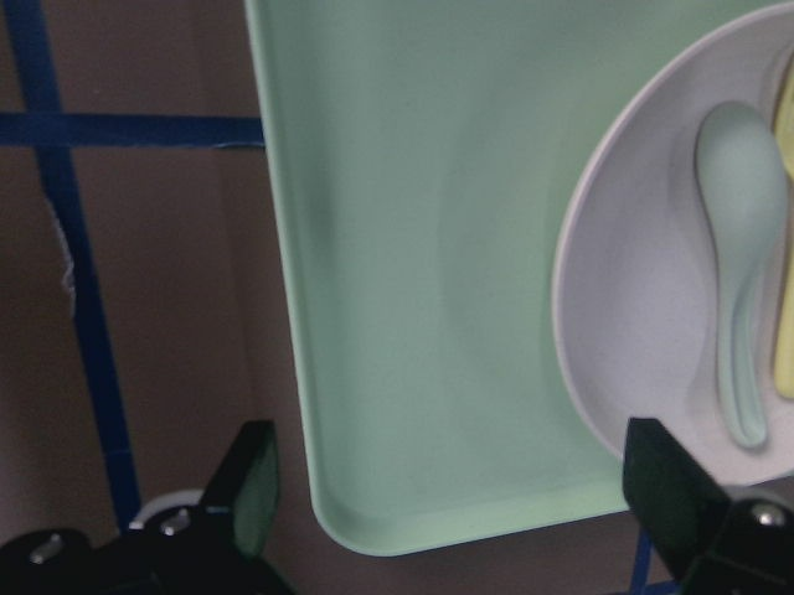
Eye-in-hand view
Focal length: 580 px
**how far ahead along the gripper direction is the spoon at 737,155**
Looks like 8.0 cm.

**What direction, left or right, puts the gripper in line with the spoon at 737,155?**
The spoon at 737,155? right.

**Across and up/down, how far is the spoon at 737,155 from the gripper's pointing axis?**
The gripper should go 11.2 cm to the right and 7.8 cm up.

